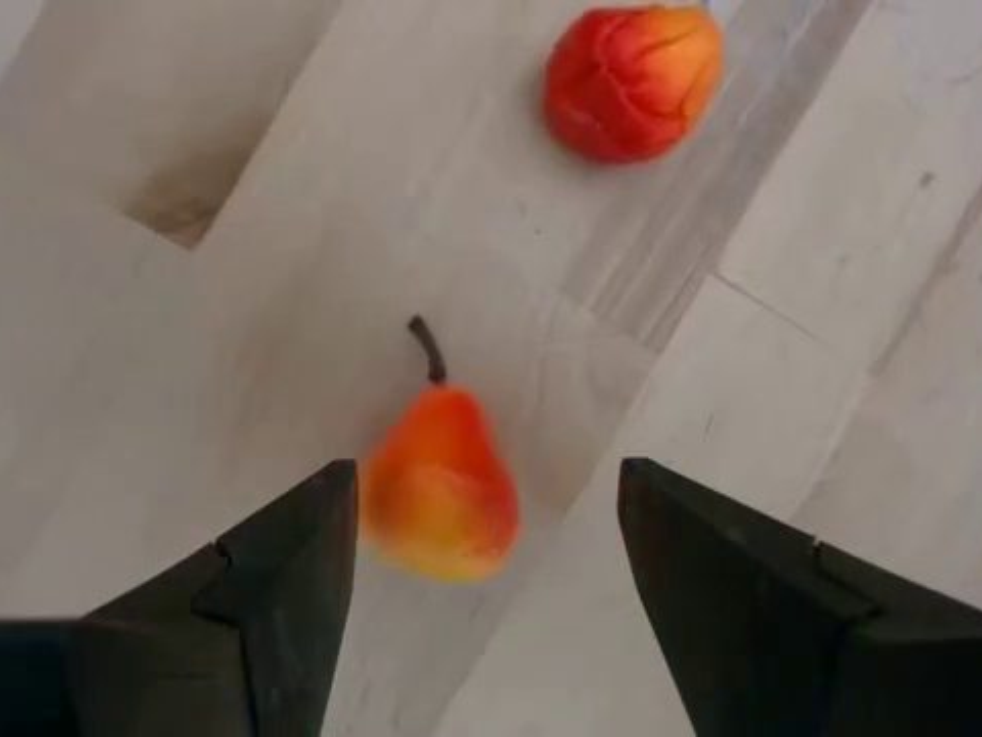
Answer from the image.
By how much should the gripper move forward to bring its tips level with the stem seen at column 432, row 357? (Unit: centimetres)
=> It's 3.3 cm.
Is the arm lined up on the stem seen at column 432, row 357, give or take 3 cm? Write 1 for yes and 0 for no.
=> 1
